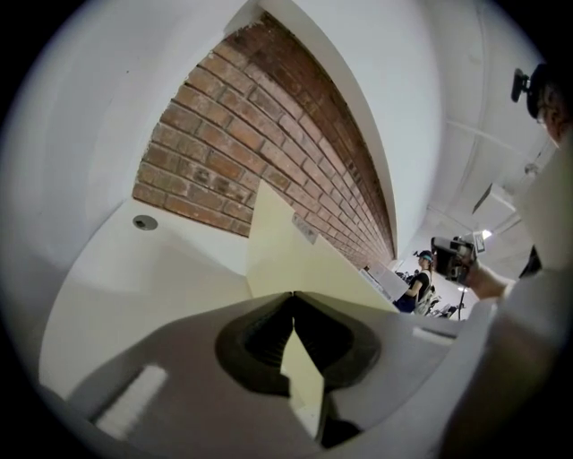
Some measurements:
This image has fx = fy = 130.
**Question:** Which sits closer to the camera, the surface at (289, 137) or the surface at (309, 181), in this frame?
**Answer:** surface at (289, 137)

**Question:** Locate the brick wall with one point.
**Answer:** (233, 134)

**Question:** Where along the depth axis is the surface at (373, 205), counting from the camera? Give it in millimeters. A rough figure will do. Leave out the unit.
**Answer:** 992

